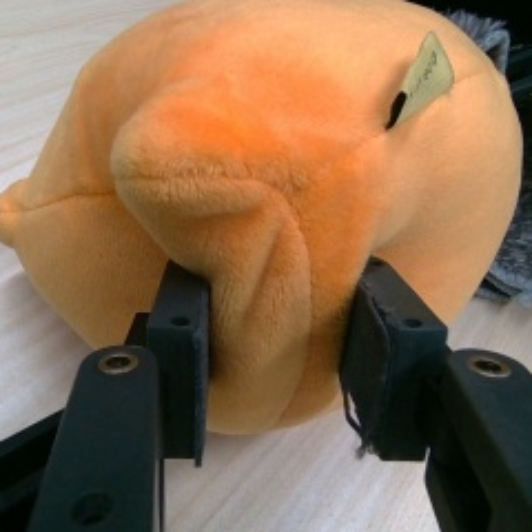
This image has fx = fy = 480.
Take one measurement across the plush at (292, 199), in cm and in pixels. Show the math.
True size ≈ 10.2 cm
Edges: (93, 56), (455, 316)
Size in pixels = sqrt((455 - 93)^2 + (316 - 56)^2) = 446 px
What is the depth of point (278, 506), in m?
0.143
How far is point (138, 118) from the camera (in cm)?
8.1
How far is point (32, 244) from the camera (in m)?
0.115
